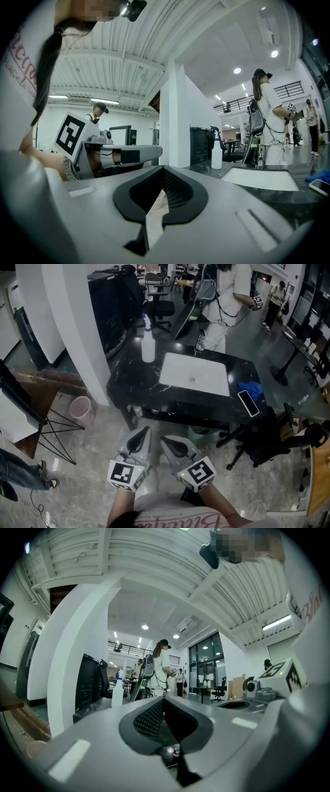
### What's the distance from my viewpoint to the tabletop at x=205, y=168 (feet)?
1.6

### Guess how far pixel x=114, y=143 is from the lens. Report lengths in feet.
2.5

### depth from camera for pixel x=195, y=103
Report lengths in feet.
7.8

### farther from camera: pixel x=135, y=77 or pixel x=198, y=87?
pixel x=198, y=87

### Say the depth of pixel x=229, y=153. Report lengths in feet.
3.7

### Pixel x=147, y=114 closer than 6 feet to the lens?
no

